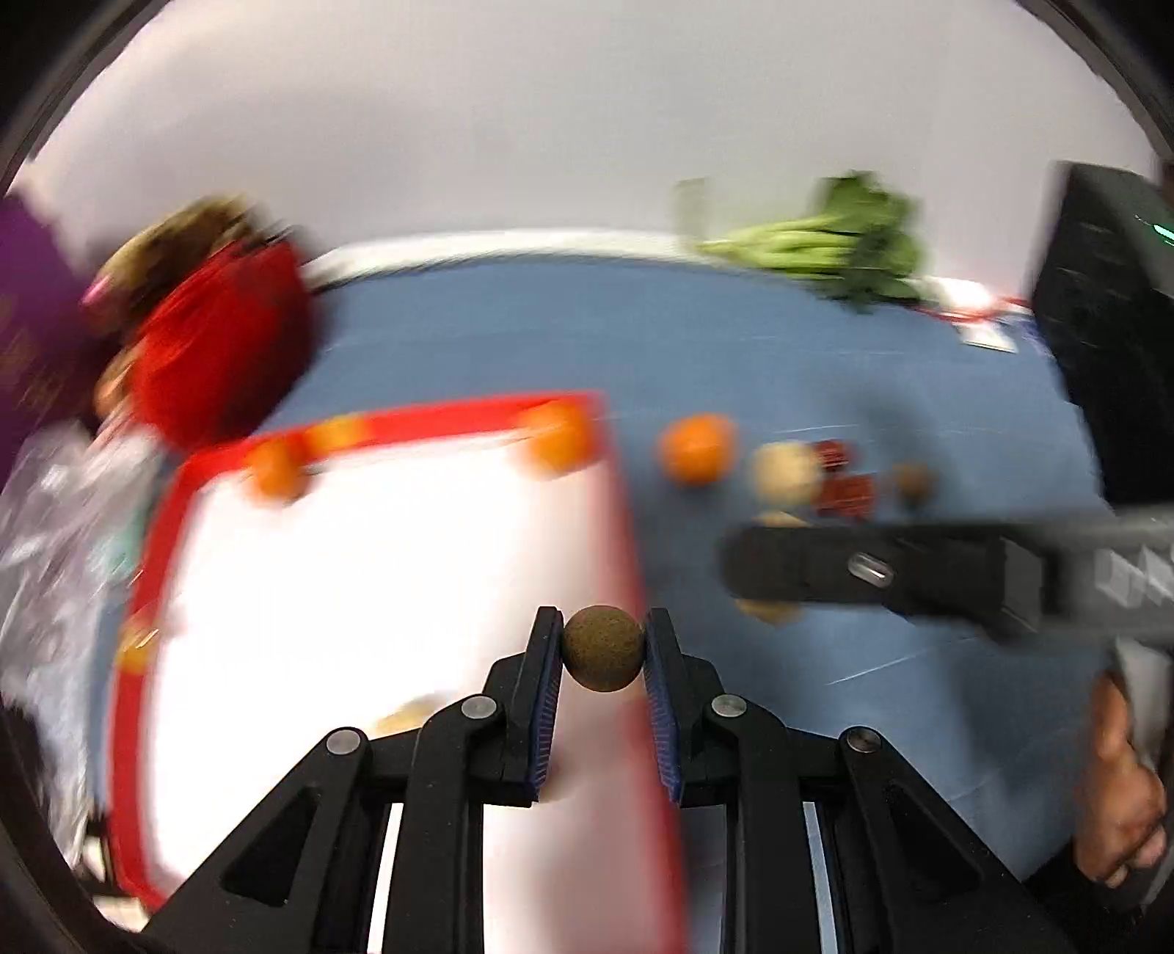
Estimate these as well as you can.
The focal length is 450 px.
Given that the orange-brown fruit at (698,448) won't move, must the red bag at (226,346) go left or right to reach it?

right

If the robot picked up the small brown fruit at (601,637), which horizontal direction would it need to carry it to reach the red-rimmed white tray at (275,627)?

left

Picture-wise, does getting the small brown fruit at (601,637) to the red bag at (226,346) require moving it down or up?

up

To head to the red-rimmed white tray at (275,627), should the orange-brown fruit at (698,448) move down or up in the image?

down

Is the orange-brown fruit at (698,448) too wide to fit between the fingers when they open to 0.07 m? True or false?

false

